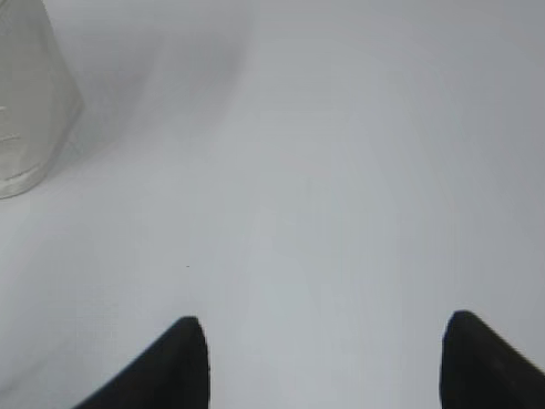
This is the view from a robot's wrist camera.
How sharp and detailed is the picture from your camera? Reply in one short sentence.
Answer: The picture is rather soft, with little fine detail.
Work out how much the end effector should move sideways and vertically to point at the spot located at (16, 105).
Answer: left by 8.3 inches, up by 0.2 inches
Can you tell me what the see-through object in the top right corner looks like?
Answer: It's in the top left corner; it looks like a clear container.
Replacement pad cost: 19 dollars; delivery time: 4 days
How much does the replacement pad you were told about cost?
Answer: 19 dollars
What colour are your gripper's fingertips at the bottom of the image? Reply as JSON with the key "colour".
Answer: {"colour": "black"}
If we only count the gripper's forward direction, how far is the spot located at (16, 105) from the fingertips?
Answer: 11.5 inches
